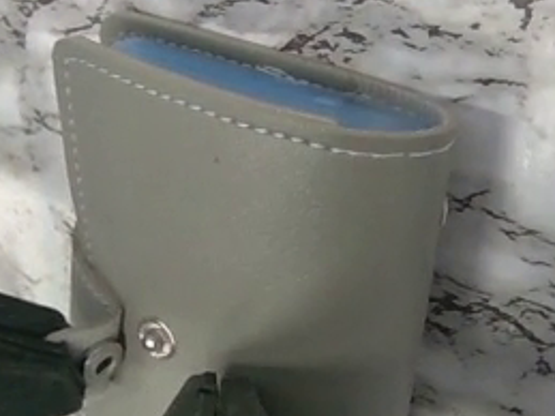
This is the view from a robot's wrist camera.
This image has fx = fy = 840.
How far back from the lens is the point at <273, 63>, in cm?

14.6

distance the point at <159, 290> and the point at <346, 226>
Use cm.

4.4

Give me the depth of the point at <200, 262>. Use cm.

14.0

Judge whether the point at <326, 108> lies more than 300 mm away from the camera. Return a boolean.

false

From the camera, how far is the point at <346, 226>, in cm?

12.3

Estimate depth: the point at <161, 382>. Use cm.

15.9

